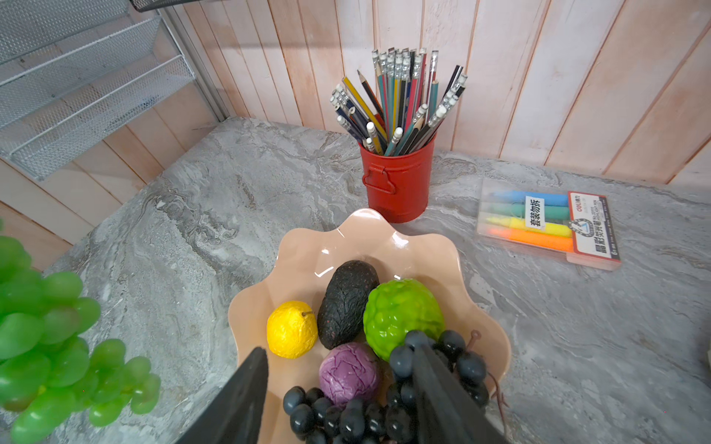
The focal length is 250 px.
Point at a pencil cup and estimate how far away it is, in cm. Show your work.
Pixel: (396, 178)
Endpoints: (363, 184), (429, 179)
Size in the image = √((429 − 363)² + (184 − 179)²) = 66 px
Actual size ≈ 8.6 cm
Distance = focal length × actual size / size in the image = 250 × 8.6 / 66 = 32.6 cm
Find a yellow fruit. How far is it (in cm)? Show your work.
Pixel: (292, 333)
Endpoints: (267, 329), (317, 329)
Size in the image = 317 − 267 = 50 px
Actual size ≈ 4.9 cm
Distance = focal length × actual size / size in the image = 250 × 4.9 / 50 = 24.5 cm
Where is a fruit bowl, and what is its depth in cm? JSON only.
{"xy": [423, 258], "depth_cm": 27.2}
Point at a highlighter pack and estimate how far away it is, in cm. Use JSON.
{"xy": [549, 222], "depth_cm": 29.7}
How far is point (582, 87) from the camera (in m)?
0.318
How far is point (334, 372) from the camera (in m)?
0.213
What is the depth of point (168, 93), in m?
0.517
